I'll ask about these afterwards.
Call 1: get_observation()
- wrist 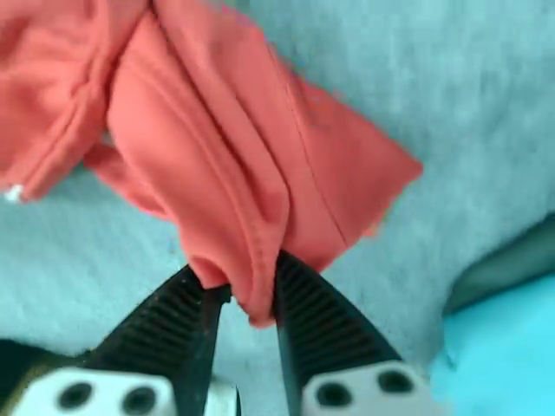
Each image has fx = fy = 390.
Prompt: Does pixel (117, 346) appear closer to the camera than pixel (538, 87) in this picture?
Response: Yes

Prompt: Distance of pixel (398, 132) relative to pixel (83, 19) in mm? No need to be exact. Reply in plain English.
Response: Somewhere around 124 mm.

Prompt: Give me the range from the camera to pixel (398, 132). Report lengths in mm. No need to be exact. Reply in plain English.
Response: Depth: 162 mm.

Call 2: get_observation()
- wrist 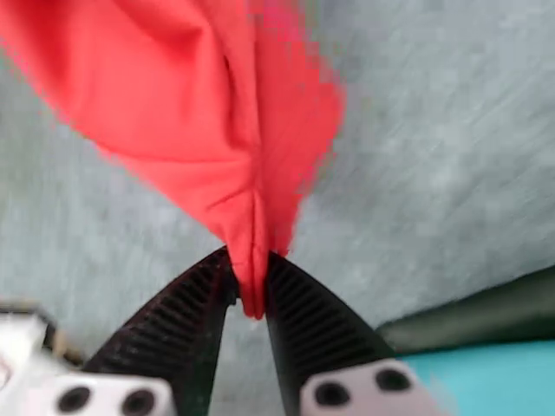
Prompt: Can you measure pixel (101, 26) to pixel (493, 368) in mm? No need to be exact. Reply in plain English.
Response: I'd say 207 mm.

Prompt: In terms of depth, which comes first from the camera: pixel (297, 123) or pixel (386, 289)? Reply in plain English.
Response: Pixel (297, 123).

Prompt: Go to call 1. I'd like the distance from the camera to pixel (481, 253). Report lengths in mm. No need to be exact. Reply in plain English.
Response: 195 mm or so.

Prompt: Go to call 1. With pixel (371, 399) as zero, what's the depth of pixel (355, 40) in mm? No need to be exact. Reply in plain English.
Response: Roughly 72 mm farther from the camera.

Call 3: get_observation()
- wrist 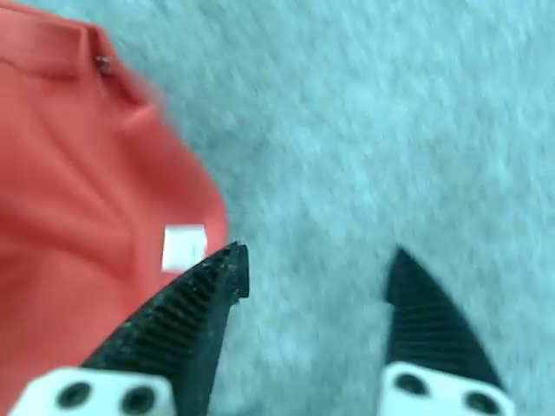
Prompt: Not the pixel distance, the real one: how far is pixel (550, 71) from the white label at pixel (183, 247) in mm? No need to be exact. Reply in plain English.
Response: It comes to 195 mm.

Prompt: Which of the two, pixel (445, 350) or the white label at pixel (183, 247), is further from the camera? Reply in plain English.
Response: The white label at pixel (183, 247) is more distant.

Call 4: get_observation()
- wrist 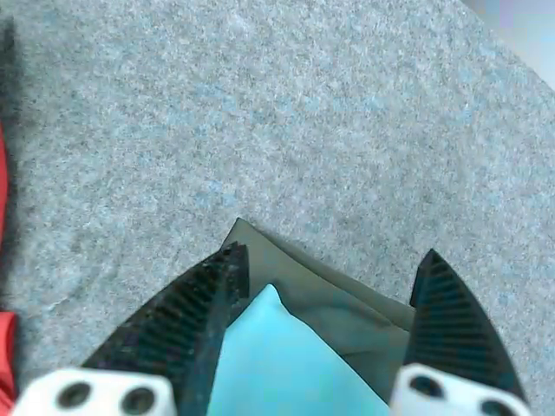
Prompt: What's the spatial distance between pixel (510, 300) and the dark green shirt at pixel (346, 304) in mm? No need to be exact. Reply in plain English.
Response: Straight line: 157 mm.

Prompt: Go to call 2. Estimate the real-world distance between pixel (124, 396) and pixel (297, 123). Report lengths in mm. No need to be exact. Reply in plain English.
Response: 105 mm or so.

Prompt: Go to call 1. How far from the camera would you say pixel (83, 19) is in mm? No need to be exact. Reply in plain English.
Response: Approximately 135 mm.

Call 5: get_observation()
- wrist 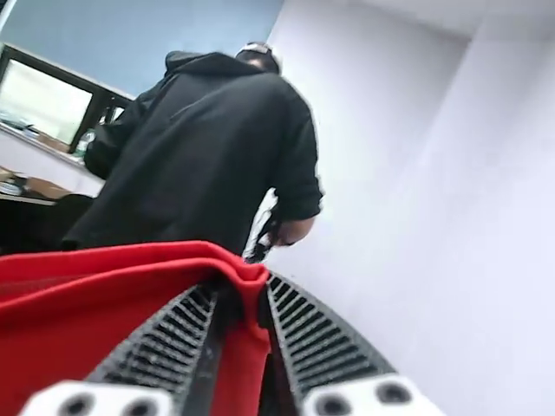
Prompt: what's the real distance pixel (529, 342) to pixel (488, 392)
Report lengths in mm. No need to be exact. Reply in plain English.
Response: Around 183 mm.

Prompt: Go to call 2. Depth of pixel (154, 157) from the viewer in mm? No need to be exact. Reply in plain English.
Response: Maybe 145 mm.

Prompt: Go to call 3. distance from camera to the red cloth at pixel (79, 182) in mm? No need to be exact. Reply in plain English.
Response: It's 148 mm away.

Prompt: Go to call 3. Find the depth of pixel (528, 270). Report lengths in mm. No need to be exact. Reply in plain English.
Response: The camera is 208 mm from pixel (528, 270).

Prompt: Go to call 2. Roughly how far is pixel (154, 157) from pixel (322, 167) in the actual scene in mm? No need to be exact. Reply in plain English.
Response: Estimated: 68 mm.

